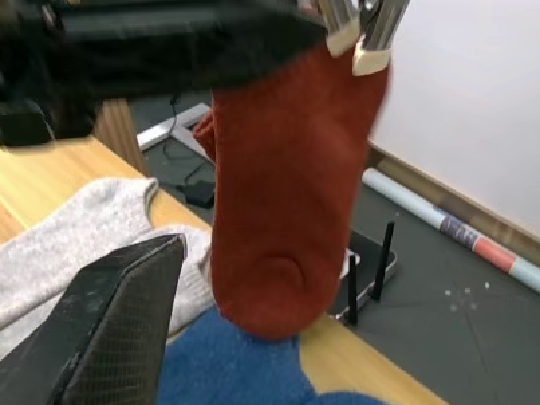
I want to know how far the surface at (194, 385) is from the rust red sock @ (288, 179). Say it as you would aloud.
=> Fourteen centimetres.
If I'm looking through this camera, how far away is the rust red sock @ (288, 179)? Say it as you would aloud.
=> Twenty-six centimetres.
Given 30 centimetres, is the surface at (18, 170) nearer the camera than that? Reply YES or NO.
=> NO.
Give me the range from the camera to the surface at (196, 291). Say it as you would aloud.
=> Thirty-six centimetres.
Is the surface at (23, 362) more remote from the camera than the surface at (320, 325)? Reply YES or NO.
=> NO.
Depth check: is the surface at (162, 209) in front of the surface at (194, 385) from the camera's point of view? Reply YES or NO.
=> NO.
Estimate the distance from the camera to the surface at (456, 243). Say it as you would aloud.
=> One hundred twenty-four centimetres.
